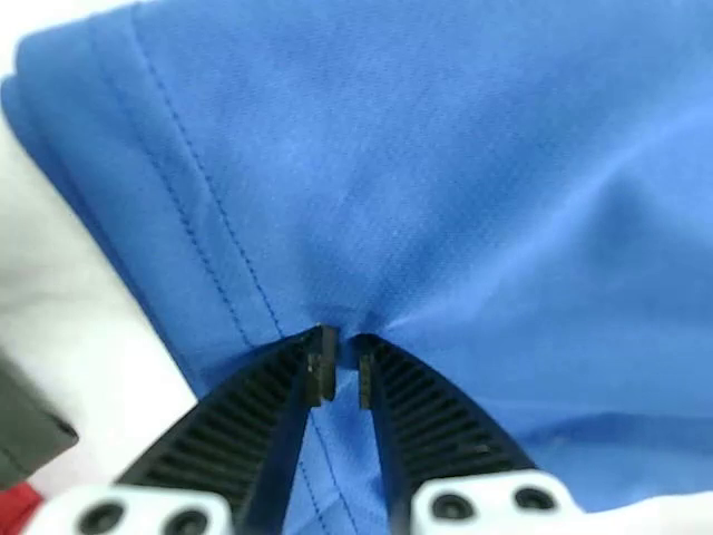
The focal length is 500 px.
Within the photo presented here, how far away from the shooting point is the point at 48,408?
12.1cm

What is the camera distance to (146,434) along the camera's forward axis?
127mm

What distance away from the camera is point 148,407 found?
0.407ft

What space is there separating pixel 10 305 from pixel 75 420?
35mm

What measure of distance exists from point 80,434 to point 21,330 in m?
0.03

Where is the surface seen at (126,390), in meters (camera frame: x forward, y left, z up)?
(0.121, 0.055, -0.030)

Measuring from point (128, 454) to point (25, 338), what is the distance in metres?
0.04

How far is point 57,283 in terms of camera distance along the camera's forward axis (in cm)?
10.4

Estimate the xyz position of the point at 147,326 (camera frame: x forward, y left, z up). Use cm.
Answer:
(11.6, 4.8, -1.4)

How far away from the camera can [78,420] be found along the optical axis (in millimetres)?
123

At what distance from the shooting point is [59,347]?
0.11 m

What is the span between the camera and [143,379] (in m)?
0.12

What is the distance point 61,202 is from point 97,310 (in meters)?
0.03

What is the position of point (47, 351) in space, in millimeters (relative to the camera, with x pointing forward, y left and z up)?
(111, 68, -19)

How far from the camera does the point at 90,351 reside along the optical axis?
114 millimetres

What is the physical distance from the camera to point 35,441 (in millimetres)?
120
